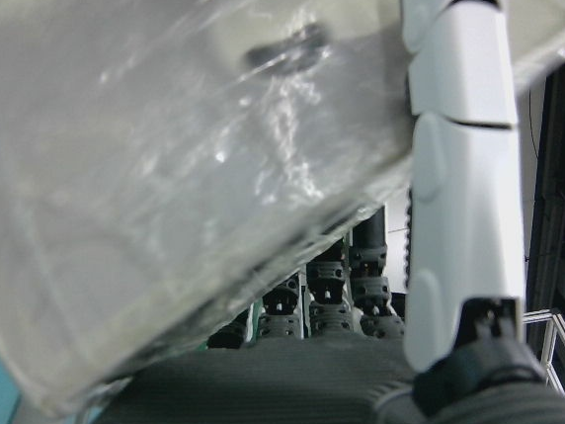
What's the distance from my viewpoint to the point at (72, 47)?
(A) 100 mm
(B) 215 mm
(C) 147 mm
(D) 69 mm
(C)
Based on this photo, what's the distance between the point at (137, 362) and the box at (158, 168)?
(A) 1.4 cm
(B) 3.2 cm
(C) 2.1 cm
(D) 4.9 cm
(D)
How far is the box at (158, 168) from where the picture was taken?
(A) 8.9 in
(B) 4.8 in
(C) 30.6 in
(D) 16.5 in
(B)
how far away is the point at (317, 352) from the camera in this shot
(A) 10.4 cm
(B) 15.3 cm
(A)
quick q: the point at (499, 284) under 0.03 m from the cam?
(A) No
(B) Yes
(A)
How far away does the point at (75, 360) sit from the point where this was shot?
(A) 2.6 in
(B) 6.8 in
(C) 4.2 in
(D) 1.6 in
(C)
